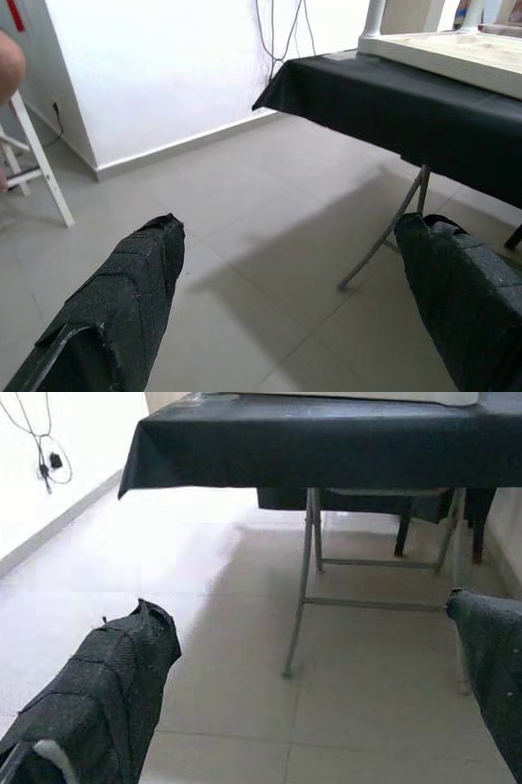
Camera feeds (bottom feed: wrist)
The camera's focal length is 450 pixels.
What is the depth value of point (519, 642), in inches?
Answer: 3.1 inches
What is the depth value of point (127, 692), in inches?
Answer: 3.1 inches
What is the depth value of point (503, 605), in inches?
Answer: 3.5 inches
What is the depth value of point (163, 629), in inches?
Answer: 3.9 inches
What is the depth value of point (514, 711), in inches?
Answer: 3.1 inches
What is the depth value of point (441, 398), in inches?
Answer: 26.0 inches
